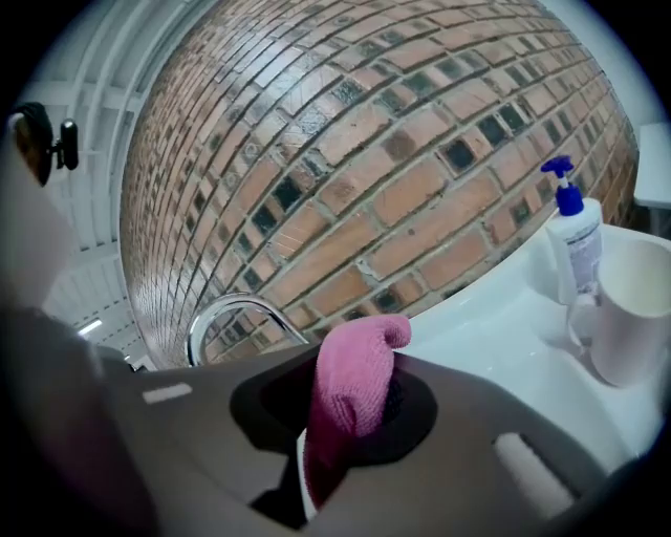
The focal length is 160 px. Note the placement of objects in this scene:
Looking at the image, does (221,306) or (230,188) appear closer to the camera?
(221,306)

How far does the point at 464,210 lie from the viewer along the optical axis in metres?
0.18

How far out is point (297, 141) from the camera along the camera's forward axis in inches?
8.31

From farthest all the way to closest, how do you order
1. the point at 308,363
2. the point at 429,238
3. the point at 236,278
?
the point at 236,278 > the point at 429,238 > the point at 308,363

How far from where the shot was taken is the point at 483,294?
185mm

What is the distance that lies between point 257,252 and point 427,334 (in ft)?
1.08

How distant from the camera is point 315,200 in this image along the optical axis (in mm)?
233

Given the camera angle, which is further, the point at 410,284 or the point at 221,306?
the point at 410,284

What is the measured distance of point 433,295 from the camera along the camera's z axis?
227 millimetres

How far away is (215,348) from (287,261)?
0.54 metres

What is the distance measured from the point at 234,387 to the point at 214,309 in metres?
0.16

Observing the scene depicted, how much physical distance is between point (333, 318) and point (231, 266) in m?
0.25

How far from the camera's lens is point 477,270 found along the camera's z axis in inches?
7.81

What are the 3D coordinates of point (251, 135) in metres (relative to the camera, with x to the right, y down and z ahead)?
(-0.159, -0.240, 0.223)

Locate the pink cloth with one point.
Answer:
(350, 393)

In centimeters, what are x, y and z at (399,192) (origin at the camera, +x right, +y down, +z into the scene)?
(8.6, -10.1, 20.0)

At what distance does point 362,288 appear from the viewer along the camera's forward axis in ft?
0.84

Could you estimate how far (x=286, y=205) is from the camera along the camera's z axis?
0.807 ft

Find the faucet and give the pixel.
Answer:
(197, 334)
